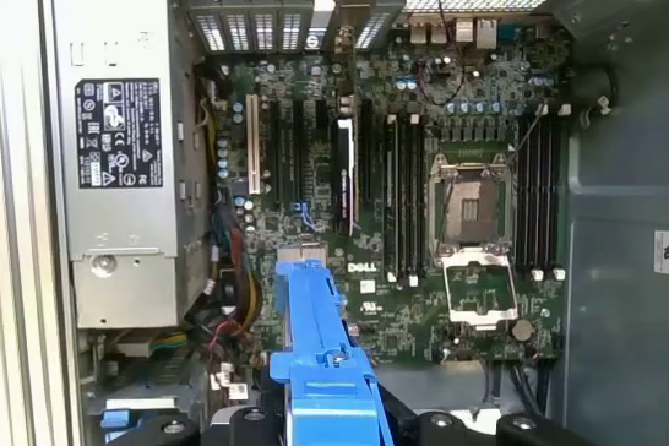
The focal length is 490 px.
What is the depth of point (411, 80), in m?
0.430
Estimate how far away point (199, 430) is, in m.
0.110
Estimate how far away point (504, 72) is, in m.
0.437
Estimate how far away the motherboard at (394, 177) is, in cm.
45.1
